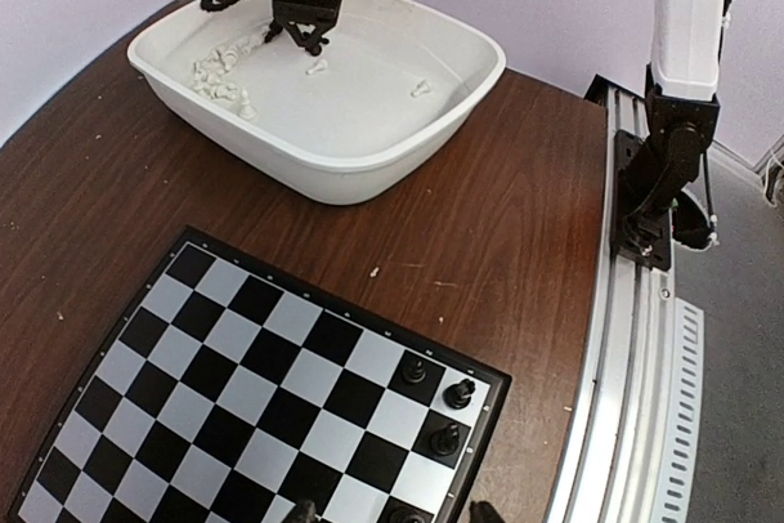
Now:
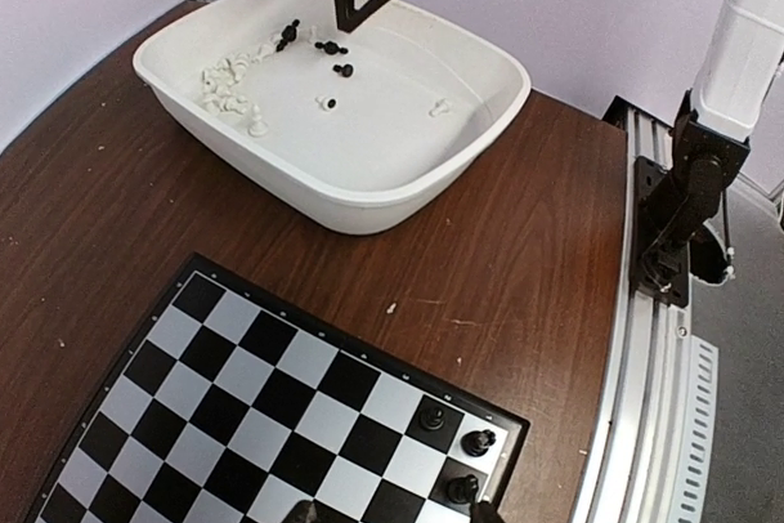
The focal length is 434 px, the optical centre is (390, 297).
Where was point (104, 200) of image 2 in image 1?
[102, 183]
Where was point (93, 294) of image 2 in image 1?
[91, 269]
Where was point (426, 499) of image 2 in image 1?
[410, 451]
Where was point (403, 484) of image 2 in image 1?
[387, 437]
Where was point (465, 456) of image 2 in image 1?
[447, 409]
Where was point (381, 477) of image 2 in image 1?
[365, 429]
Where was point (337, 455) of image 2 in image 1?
[322, 408]
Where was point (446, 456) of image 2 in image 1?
[428, 409]
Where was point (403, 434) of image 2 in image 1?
[386, 388]
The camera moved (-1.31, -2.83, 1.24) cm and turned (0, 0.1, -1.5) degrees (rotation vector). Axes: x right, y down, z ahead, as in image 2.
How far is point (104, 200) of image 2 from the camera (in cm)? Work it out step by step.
In image 1: (102, 183)
Lens distortion: too large to triangulate
Depth by eye ≈ 34.6 cm
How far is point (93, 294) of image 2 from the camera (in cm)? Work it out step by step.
In image 1: (91, 269)
Lens distortion: too large to triangulate
Depth by eye ≈ 30.3 cm
